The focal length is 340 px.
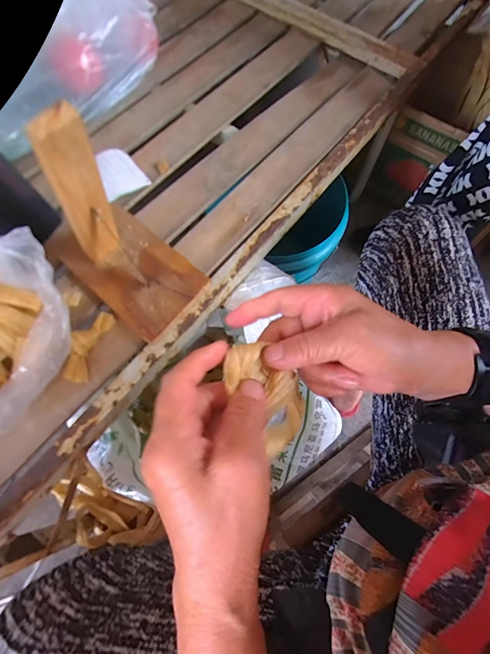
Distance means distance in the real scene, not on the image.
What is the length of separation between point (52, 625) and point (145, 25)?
28.24 inches

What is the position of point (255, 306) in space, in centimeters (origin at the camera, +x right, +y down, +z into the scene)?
(0.8, -1.5, 25.0)

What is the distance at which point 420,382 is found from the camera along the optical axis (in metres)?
0.234

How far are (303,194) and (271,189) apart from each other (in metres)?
0.046

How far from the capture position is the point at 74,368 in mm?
360

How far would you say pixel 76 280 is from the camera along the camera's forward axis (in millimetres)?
400

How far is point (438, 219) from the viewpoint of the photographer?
0.378 meters

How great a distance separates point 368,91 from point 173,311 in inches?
19.64

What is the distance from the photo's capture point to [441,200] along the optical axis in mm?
655

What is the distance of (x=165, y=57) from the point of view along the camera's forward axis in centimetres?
57.9

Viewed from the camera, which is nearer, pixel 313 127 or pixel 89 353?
pixel 89 353

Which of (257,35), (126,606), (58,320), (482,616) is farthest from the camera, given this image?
(257,35)

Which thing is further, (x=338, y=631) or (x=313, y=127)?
(x=313, y=127)

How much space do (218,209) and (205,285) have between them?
121mm

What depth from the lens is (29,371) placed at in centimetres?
31.2

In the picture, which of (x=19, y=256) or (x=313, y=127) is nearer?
(x=19, y=256)

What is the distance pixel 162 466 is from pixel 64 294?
0.306 meters

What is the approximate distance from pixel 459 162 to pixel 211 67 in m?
0.456

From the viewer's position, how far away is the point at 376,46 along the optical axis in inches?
23.66

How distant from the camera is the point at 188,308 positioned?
39.8 centimetres

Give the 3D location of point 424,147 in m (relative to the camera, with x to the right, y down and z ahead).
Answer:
(0.371, -0.371, 0.706)

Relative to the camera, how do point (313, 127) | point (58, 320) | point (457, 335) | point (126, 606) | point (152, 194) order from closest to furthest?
point (457, 335), point (126, 606), point (58, 320), point (152, 194), point (313, 127)

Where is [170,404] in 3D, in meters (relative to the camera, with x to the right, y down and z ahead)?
(-0.040, 0.042, 0.185)
